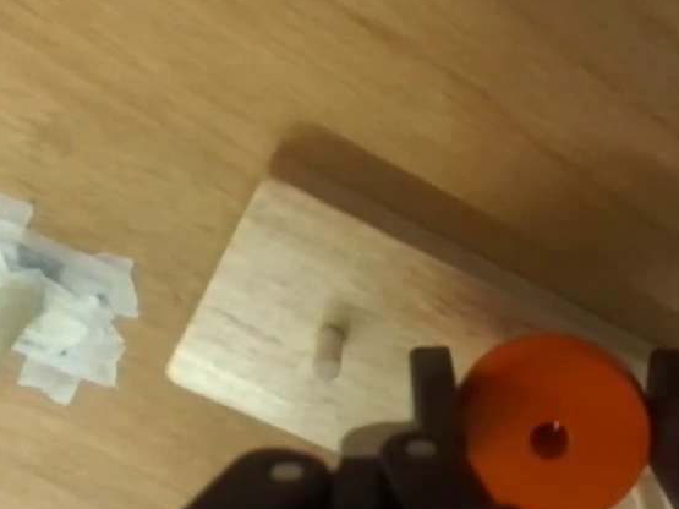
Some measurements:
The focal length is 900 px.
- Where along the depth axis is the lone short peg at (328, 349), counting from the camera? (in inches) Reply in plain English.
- Seen from the camera, the lone short peg at (328, 349) lies at a depth of 7.1 inches.
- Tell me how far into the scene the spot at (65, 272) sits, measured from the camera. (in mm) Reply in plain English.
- The spot at (65, 272) lies at roughly 193 millimetres from the camera.
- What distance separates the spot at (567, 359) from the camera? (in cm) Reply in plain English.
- The spot at (567, 359) sits 15.5 centimetres from the camera.
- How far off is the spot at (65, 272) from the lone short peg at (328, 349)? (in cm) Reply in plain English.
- The straight-line distance between the lone short peg at (328, 349) and the spot at (65, 272) is 5.9 centimetres.
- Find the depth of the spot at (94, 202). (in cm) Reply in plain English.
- Looking through the camera, the spot at (94, 202) is about 18.6 centimetres away.
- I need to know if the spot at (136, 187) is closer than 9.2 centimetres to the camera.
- No
